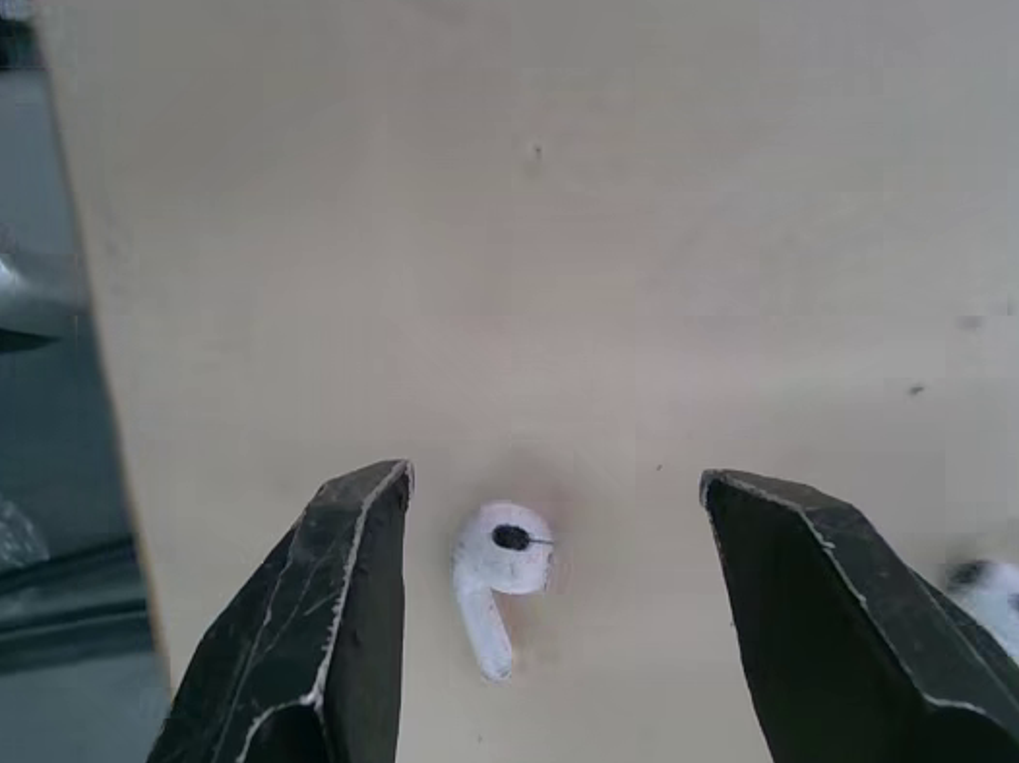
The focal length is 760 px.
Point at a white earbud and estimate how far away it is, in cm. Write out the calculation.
Location: (504, 545)
Endpoints: (470, 639), (522, 508)
Span in pixels = √((522 − 470)² + (639 − 508)²) = 141 px
True span ≈ 2.3 cm
Depth = focal length × true span ÷ span in pixels = 760 × 2.3 ÷ 141 = 12.4 cm
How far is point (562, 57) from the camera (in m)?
0.12
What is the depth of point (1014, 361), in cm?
11.6
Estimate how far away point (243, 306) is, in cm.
12.0
